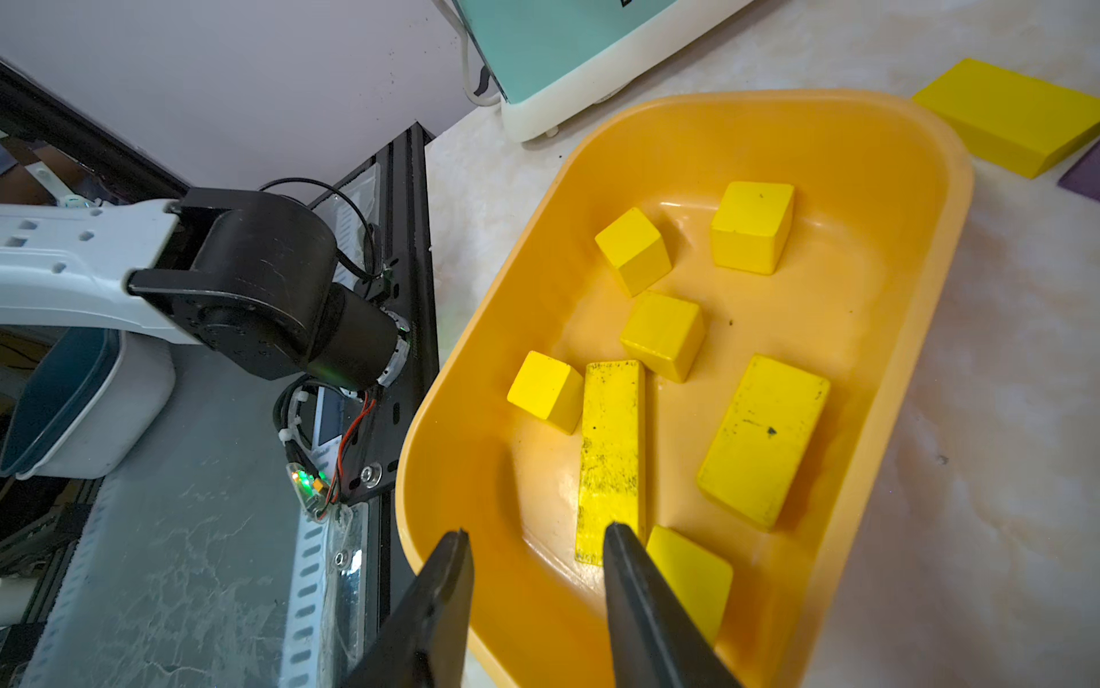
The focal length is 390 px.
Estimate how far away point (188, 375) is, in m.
0.486
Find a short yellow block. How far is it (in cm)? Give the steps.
Position in the image: (632, 245)
Edges: (614, 222), (656, 281)
Size in pixels = √((656 − 614)² + (281 − 222)²) = 72 px
Physical size ≈ 4.0 cm
Distance = focal length × physical size ÷ size in pixels = 390 × 4.0 ÷ 72 = 21.7 cm
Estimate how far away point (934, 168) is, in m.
0.133
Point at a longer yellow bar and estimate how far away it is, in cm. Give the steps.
Position in the image: (613, 417)
Edges: (580, 461), (642, 464)
Size in pixels = √((642 − 580)² + (464 − 461)²) = 62 px
Physical size ≈ 3.0 cm
Distance = focal length × physical size ÷ size in pixels = 390 × 3.0 ÷ 62 = 18.9 cm
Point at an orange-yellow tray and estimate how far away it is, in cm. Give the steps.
Position in the image: (872, 161)
Edges: (476, 312), (882, 455)
Size in pixels = √((882 − 476)² + (455 − 312)²) = 430 px
Physical size ≈ 16.2 cm
Distance = focal length × physical size ÷ size in pixels = 390 × 16.2 ÷ 430 = 14.7 cm
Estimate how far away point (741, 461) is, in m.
0.149
